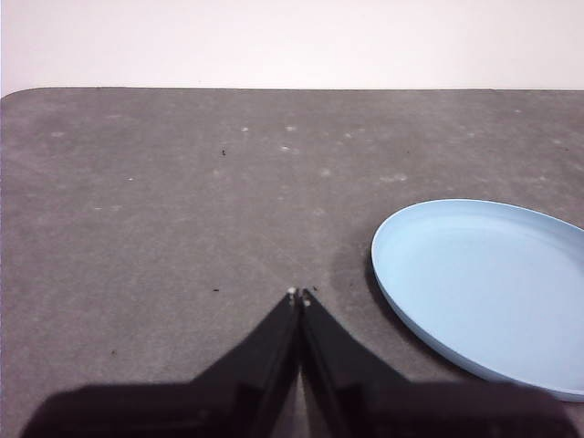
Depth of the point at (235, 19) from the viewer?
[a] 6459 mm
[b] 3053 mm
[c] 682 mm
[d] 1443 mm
[c]
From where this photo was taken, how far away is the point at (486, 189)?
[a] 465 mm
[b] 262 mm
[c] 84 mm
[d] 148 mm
[a]
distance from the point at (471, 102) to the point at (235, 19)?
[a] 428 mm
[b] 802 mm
[a]
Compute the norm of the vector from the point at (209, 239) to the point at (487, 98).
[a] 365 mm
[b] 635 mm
[b]
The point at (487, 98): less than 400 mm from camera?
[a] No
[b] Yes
[a]
